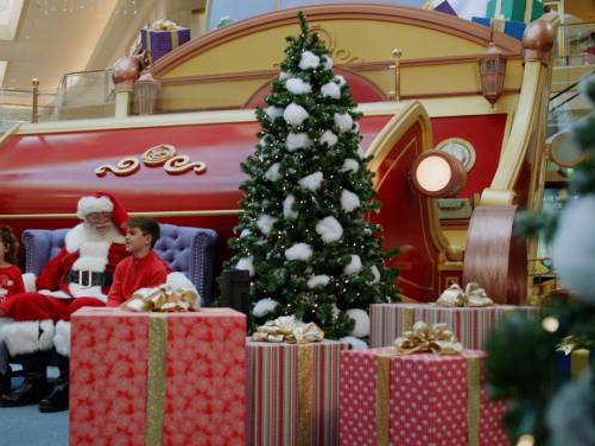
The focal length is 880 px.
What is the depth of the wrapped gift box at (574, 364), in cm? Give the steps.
Edges: (556, 358), (590, 358)
Actual size ≈ 13.9 cm
Size in pixels = 590 - 556 = 34 px
Depth = focal length * actual size / size in pixels = 880 * 13.9 / 34 = 359.8 cm
